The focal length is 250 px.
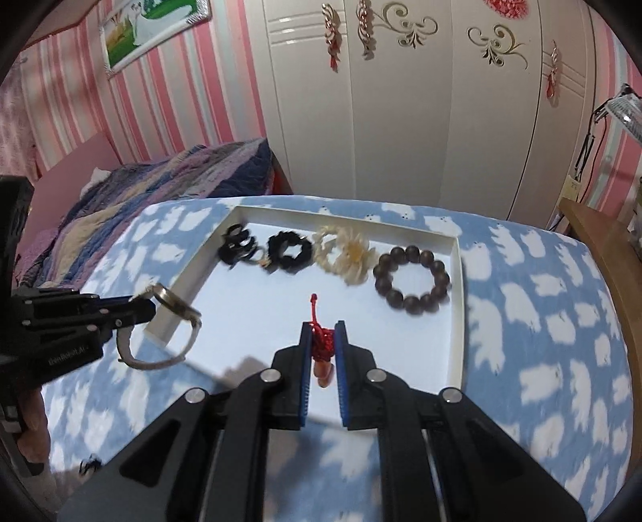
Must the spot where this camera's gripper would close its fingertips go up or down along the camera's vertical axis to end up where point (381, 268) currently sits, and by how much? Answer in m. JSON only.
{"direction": "up", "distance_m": 0.032}

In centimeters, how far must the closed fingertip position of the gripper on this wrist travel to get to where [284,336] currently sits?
13.5

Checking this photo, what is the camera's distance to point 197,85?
1.314 metres

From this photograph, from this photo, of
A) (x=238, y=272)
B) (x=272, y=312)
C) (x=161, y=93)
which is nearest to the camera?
(x=272, y=312)

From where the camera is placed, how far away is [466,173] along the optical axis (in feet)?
2.983

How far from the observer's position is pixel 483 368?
20.1cm

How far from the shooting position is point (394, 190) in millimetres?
1079

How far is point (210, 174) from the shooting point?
3.410 ft

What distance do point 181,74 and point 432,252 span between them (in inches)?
82.46

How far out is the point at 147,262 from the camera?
1.139 feet

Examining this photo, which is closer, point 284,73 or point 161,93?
point 284,73

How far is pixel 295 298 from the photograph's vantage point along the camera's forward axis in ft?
0.927

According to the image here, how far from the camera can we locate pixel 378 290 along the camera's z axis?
0.892 feet

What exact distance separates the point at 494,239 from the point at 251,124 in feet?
5.702

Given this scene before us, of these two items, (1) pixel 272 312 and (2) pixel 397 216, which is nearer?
(1) pixel 272 312

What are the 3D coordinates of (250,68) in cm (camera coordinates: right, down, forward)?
(-47.0, -129.0, 121.1)

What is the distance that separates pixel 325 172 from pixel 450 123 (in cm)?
61.0

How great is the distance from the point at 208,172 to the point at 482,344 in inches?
48.87

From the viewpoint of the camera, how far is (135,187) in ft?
3.737

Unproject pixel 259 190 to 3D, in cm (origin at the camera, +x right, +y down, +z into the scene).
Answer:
(-25.7, -30.3, 97.6)

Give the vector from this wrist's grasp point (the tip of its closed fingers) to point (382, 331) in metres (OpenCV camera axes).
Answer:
(0.063, 0.035, 0.116)

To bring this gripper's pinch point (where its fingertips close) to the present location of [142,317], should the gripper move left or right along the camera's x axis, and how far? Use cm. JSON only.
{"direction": "left", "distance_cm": 13.7}

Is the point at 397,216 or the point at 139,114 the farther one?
the point at 139,114

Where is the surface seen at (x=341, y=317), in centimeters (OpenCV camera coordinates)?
(2.2, 5.8, 26.1)

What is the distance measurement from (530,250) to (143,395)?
0.580m

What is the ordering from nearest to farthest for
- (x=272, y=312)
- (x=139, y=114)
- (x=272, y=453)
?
(x=272, y=453) → (x=272, y=312) → (x=139, y=114)

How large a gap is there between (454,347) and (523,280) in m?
0.166
